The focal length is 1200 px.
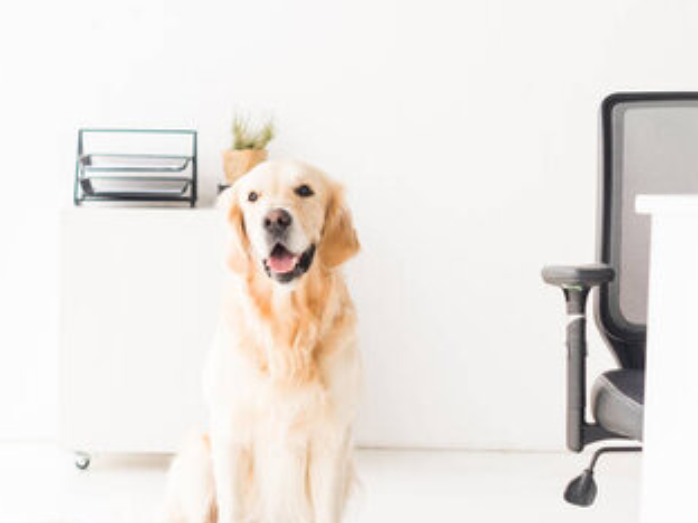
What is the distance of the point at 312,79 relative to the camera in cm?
347

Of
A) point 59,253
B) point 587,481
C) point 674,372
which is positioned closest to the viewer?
point 674,372

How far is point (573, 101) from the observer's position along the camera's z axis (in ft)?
11.7

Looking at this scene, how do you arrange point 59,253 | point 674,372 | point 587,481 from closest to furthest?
point 674,372 < point 587,481 < point 59,253

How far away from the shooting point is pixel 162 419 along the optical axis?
3.10 meters

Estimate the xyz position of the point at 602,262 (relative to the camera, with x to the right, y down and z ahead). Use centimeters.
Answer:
(43, 0, 211)

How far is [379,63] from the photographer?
11.5ft

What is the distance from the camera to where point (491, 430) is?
357cm

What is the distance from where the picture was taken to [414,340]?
3.54 metres

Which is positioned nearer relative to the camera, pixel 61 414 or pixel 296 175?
pixel 296 175

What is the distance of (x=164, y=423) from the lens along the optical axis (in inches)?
122

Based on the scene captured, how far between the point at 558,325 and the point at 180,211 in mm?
1203

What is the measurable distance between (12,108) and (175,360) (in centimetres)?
92

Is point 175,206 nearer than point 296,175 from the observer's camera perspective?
No

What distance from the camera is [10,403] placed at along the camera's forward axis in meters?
3.41

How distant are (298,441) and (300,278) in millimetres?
309

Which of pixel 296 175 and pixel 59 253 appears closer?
pixel 296 175

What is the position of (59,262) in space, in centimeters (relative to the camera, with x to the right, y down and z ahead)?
(-75, 0, 306)

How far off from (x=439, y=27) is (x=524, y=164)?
464mm

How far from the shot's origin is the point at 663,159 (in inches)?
88.2

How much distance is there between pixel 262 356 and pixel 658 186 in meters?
0.78

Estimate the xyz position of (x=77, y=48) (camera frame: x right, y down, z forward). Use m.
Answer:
(-0.78, -0.61, 3.39)

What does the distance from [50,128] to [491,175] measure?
1282mm
